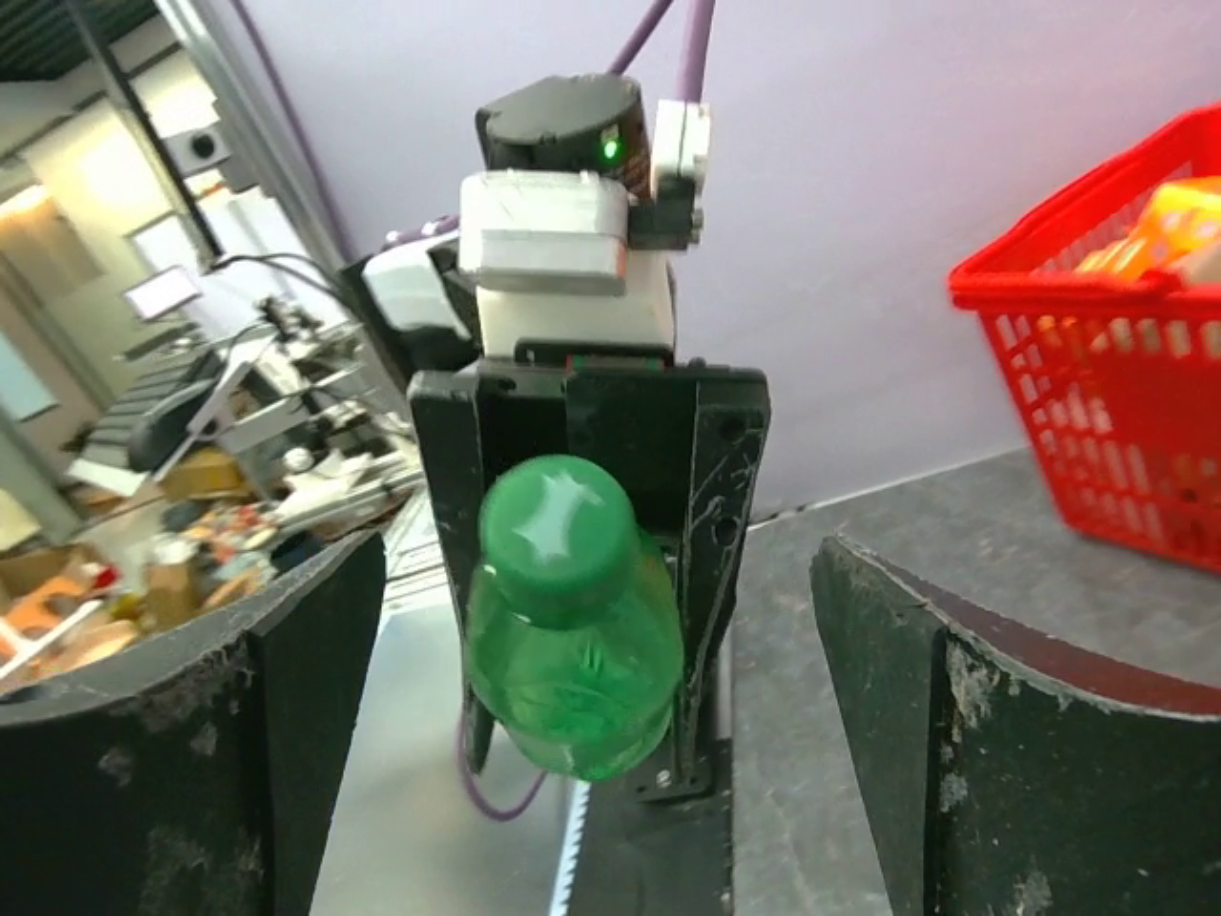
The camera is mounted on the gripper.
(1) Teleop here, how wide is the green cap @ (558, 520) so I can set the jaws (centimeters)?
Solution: Around 3.0 centimeters across.
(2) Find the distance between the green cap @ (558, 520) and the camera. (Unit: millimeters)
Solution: Roughly 145 millimeters.
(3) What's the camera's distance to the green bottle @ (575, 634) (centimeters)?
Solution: Somewhere near 15.8 centimeters.
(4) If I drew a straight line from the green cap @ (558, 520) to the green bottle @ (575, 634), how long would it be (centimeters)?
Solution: approx 2.9 centimeters
